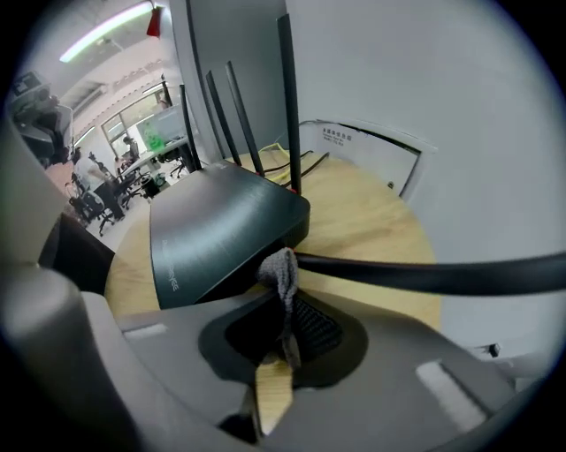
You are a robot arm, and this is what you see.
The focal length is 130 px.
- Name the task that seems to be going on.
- Wiping or dusting the router with a grey cloth
- distance camera the surface at (382, 233)
Roughly is fine. Reply in plain English.
- Depth: 6in.
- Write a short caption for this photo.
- A wide-angle gripper view of a dark router with upright antennas on a light wooden surface, with an office in the background.
- Guess how far the surface at (168, 250) is from the lens. Roughly is fine. Reply in plain English.
- 4in, roughly.
- So is the small grey cloth at (280, 269) further from the camera than 2in, would you say? (yes/no)
- yes
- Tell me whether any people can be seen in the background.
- Yes, on the left side
